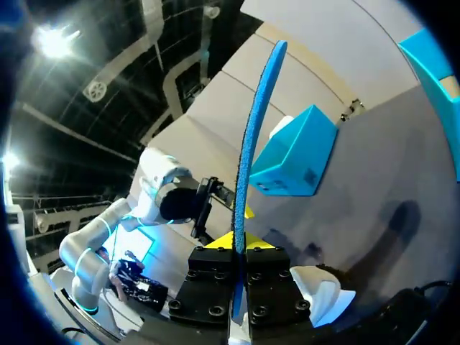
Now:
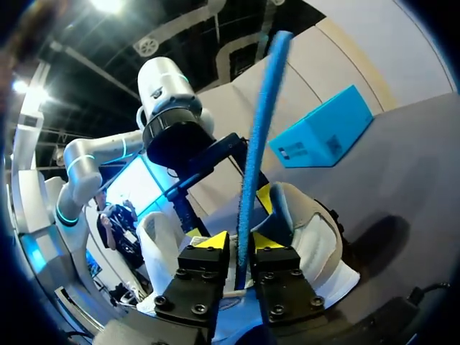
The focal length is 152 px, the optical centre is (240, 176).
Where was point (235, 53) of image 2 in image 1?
[180, 77]
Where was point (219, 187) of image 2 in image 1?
hidden
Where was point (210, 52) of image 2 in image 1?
[156, 83]
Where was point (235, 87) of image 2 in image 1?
[191, 117]
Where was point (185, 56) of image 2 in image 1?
[133, 92]
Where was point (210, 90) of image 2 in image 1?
[168, 127]
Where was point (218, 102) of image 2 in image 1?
[177, 137]
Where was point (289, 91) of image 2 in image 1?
[243, 106]
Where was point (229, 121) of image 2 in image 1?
[195, 155]
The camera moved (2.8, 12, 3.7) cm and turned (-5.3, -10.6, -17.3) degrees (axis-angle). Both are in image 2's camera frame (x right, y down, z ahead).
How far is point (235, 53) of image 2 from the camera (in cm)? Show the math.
In image 1: (180, 77)
Lens distortion: too large to triangulate
Depth by eye ≈ 379.4 cm
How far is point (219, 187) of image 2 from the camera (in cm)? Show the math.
In image 1: hidden, so can't triangulate
Depth by eye ≈ 180.8 cm
